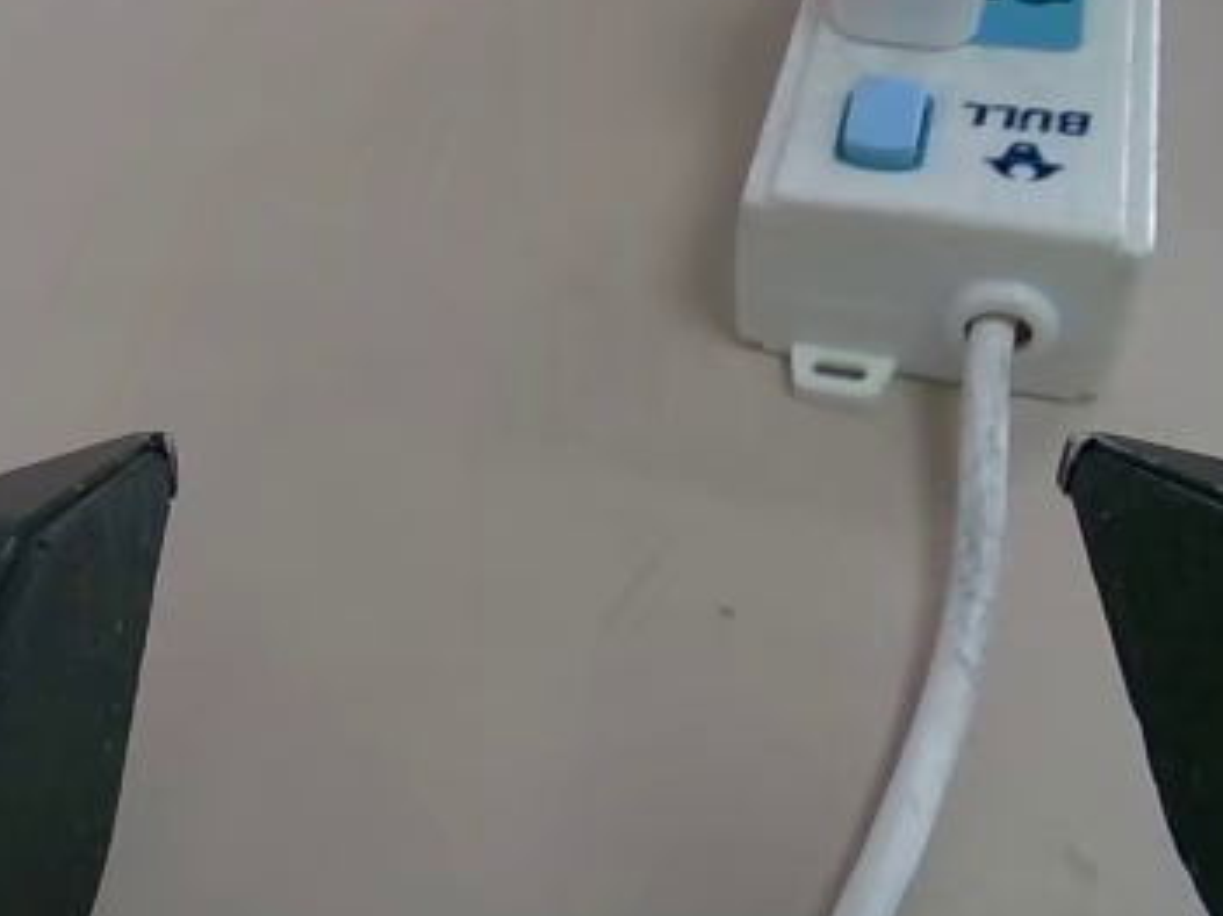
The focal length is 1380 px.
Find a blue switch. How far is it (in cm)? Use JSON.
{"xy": [890, 109], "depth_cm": 19.9}
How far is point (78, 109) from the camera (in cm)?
28.1
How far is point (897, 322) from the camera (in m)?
0.204
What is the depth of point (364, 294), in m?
0.239
